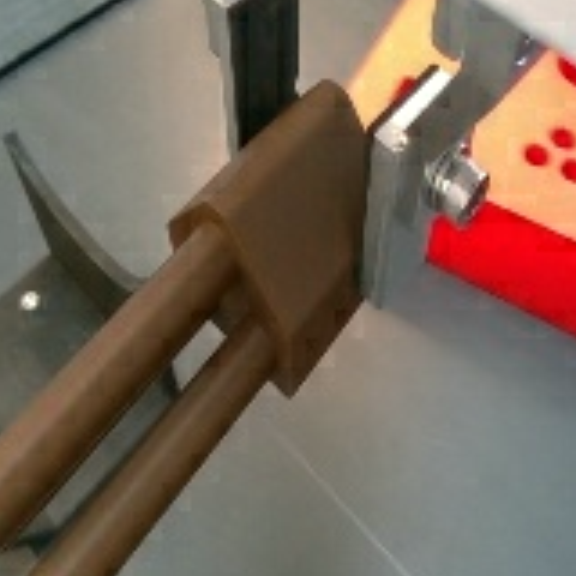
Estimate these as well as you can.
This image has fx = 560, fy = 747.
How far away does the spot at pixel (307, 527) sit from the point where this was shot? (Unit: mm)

263 mm.

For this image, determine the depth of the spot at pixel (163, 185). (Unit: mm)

384 mm.

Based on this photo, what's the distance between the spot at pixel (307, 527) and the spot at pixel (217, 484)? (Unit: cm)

4.7 cm.

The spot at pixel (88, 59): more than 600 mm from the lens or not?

No.

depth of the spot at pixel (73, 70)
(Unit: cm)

45.4 cm.

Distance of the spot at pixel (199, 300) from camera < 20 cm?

Yes.

